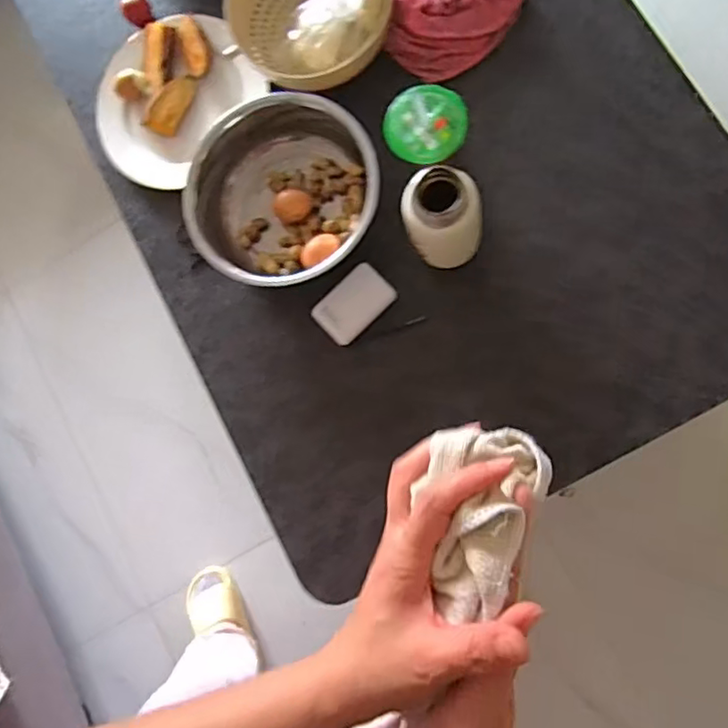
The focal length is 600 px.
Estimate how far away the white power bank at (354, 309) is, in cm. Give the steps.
Opposite edges: (324, 331), (382, 276)
Real size ~ 10.2 cm
Apparent size = sqrt((382 - 324)**2 + (331 - 276)**2) = 80 px
Depth = focal length * real size / apparent size = 600 * 10.2 / 80 = 76.5 cm
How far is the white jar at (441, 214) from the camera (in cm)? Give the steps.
Opposite edges: (442, 165), (442, 269)
Real size ~ 11.9 cm
Apparent size = 269 - 165 = 104 px
Depth = focal length * real size / apparent size = 600 * 11.9 / 104 = 68.7 cm
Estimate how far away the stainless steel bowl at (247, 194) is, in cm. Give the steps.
Opposite edges: (181, 195), (379, 194)
Real size ~ 25.0 cm
Apparent size = sqrt((379 - 181)**2 + (195 - 194)**2) = 198 px
Depth = focal length * real size / apparent size = 600 * 25.0 / 198 = 75.8 cm
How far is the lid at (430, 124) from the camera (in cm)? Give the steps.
Opposite edges: (382, 124), (469, 124)
Real size ~ 10.1 cm
Apparent size = 469 - 382 = 87 px
Depth = focal length * real size / apparent size = 600 * 10.1 / 87 = 69.7 cm
